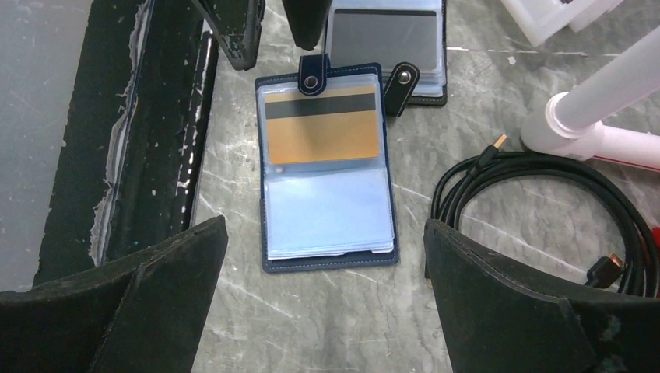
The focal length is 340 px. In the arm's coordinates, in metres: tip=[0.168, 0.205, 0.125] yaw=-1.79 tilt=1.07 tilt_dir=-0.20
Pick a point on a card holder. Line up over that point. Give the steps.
Card holder: pixel (326, 205)
Spot straight below the gripper: (336, 237)
Gap right in the image: about -0.007 m
Gap up in the image: about 0.024 m
Image right, in the arm's axes = (cos(yaw), sin(yaw)) = (cos(-1.79), sin(-1.79)) = (-0.217, -0.976)
Image up, in the arm's axes = (-sin(yaw), cos(yaw)) = (0.976, -0.217)
Move = gap right * image right + gap up * image up = -0.007 * (-0.217, -0.976) + 0.024 * (0.976, -0.217) = (0.025, 0.002) m
Goal = tip + move = (0.168, 0.205) + (0.025, 0.002) = (0.193, 0.207) m
Distance to move = sqrt(0.025^2 + 0.002^2) = 0.025 m
Lined up before the move (within 0.02 m)? 0.025 >= 0.02, so no
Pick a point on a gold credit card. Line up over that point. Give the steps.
Gold credit card: pixel (321, 127)
Spot straight below the gripper: (336, 237)
Gap right in the image: about -0.010 m
Gap up in the image: about 0.083 m
Image right, in the arm's axes = (cos(yaw), sin(yaw)) = (cos(-1.79), sin(-1.79)) = (-0.217, -0.976)
Image up, in the arm's axes = (-sin(yaw), cos(yaw)) = (0.976, -0.217)
Move = gap right * image right + gap up * image up = -0.010 * (-0.217, -0.976) + 0.083 * (0.976, -0.217) = (0.083, -0.008) m
Goal = tip + move = (0.168, 0.205) + (0.083, -0.008) = (0.251, 0.197) m
Distance to move = sqrt(0.083^2 + (-0.008)^2) = 0.083 m
Lined up before the move (within 0.02 m)? 0.083 >= 0.02, so no
